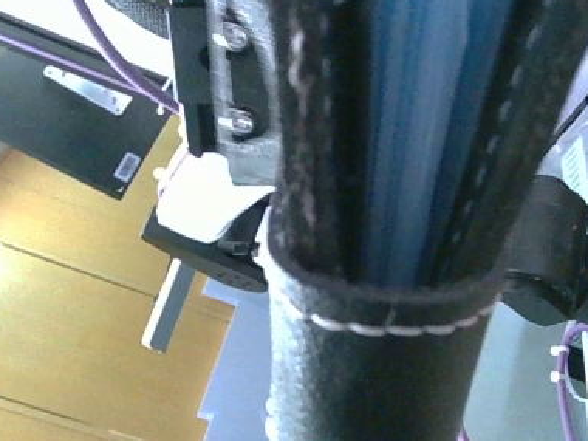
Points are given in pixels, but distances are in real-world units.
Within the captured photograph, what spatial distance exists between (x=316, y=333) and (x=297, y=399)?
1.0 cm

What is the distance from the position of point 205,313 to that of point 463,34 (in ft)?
12.327

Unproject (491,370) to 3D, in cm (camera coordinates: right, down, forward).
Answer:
(21.5, 16.4, 63.6)

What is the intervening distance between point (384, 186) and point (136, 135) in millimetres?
877

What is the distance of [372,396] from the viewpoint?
2.37 inches

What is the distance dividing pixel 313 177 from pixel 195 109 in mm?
140

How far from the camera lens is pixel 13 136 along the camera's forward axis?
0.825 m

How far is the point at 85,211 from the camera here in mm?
3897

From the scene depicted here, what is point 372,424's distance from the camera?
0.062m

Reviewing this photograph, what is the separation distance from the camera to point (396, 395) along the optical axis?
0.060 m

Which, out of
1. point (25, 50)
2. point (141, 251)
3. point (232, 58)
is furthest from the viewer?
point (141, 251)

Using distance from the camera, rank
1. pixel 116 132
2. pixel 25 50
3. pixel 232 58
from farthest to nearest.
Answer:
1. pixel 116 132
2. pixel 25 50
3. pixel 232 58

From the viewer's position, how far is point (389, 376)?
5.9cm

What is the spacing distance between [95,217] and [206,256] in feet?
11.680

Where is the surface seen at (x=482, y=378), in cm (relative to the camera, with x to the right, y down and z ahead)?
(21.0, 17.7, 65.5)

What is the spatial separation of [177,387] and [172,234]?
10.454 feet

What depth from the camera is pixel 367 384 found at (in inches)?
2.34

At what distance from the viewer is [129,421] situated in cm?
336.6

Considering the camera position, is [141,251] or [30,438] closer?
[30,438]

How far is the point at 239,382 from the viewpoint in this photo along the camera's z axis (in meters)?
3.566

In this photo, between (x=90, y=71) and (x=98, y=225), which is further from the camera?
(x=98, y=225)

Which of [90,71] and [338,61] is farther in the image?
[90,71]

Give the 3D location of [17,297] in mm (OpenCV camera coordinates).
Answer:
(-1571, 445, 3595)
